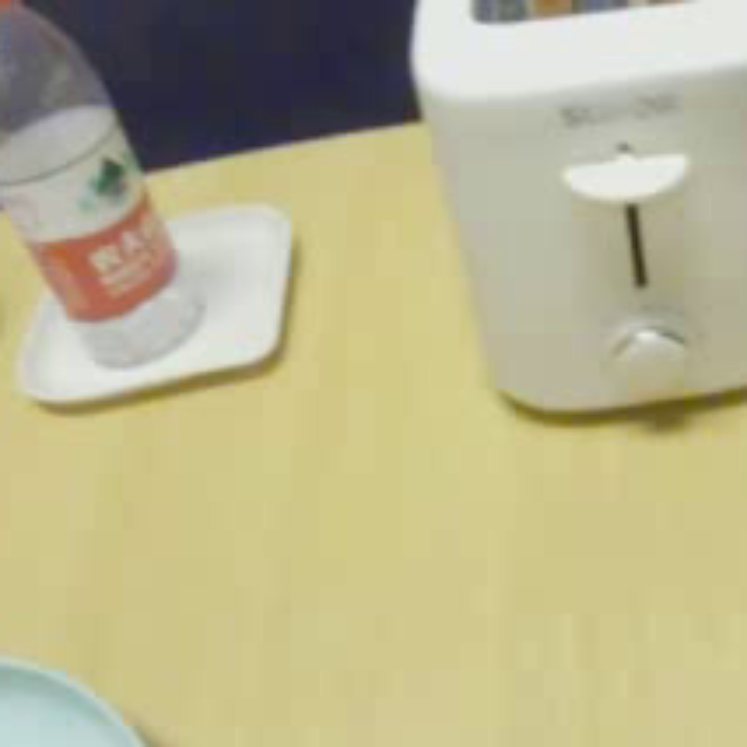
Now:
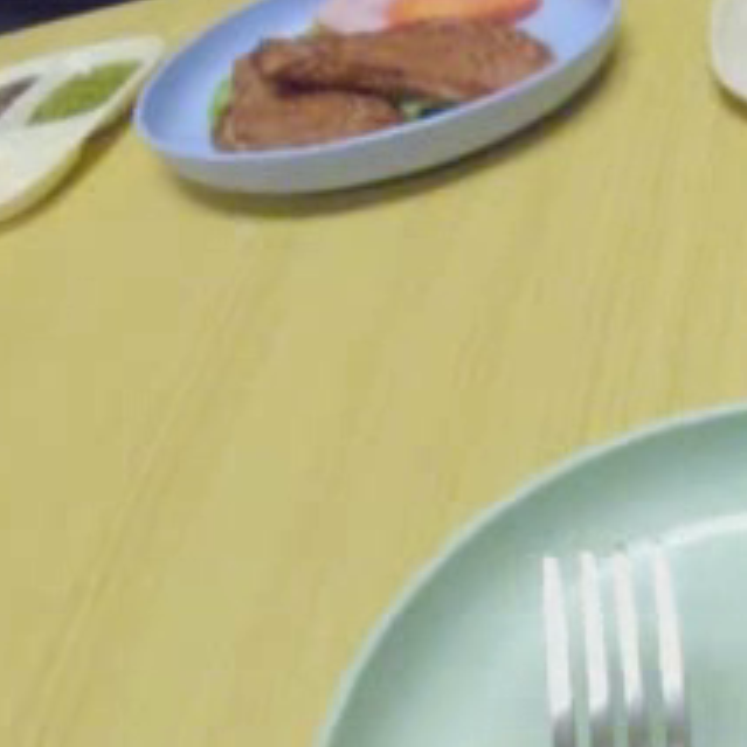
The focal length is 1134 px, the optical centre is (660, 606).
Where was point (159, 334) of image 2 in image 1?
out of view
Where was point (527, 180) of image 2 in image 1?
out of view
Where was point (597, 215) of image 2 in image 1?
out of view
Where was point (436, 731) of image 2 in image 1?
out of view
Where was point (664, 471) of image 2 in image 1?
out of view
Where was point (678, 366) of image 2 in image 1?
out of view
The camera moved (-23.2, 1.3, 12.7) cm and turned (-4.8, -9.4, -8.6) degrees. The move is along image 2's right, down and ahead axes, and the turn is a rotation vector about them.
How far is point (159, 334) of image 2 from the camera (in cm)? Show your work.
In image 1: out of view, so can't triangulate
Depth by eye ≈ 35.0 cm
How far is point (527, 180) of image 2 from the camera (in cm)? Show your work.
In image 1: out of view, so can't triangulate
Depth by eye ≈ 37.5 cm
